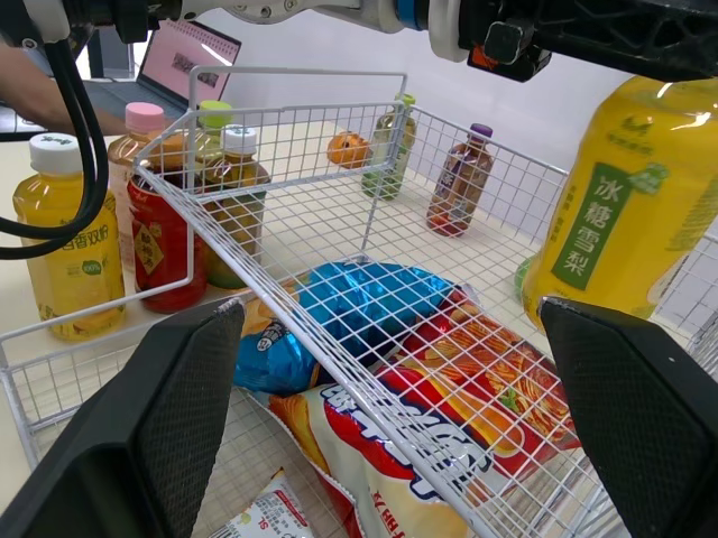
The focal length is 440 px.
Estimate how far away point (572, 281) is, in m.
0.201
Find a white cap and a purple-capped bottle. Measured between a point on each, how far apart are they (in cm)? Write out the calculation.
White cap: pixel (53, 150), depth ≈ 27.4 cm
Purple-capped bottle: pixel (467, 167), depth ≈ 57.4 cm
Difference across the image ≈ 33.9 cm
Depth difference = 57.4 - 27.4 = 30.0 cm
Straight-line distance = √(difference across the image² + depth difference²) = √(33.9² + 30.0²) = 45.3 cm
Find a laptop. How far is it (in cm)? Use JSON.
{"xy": [203, 50], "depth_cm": 102.6}
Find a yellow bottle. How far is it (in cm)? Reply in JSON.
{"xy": [636, 207], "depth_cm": 16.3}
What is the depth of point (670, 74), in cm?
11.3
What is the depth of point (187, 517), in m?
0.071
